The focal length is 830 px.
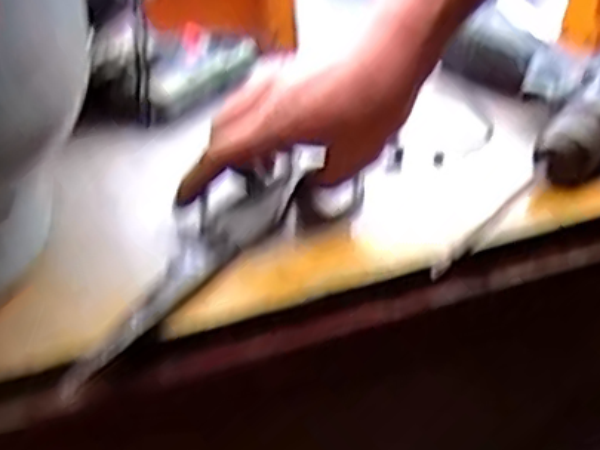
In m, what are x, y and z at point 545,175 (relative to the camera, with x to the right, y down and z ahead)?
(0.148, -0.030, 0.499)

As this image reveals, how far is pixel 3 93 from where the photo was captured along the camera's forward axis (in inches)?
13.15

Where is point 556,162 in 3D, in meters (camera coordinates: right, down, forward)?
(0.155, -0.038, 0.501)

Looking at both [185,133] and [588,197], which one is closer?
[588,197]

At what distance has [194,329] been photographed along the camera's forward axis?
1.348ft

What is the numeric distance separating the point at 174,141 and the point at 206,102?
4.1cm

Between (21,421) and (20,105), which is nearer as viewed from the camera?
(20,105)

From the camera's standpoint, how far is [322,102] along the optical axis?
44.9 centimetres

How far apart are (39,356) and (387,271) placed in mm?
183

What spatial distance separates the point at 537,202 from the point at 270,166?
16.7cm

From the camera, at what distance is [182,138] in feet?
1.94

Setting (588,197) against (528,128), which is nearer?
(588,197)

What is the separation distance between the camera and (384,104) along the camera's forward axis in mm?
456

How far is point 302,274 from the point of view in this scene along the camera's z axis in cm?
44.4

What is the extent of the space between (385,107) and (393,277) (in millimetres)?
94

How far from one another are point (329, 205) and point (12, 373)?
0.677 ft

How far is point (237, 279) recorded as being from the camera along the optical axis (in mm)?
439

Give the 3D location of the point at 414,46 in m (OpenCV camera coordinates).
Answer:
(0.061, -0.096, 0.446)

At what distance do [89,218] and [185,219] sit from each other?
0.06 m

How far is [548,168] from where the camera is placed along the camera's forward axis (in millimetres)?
499

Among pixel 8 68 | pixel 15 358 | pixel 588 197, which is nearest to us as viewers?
pixel 8 68

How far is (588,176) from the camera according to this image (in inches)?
19.85

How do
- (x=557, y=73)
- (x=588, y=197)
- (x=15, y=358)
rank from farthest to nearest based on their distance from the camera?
(x=557, y=73) > (x=588, y=197) > (x=15, y=358)
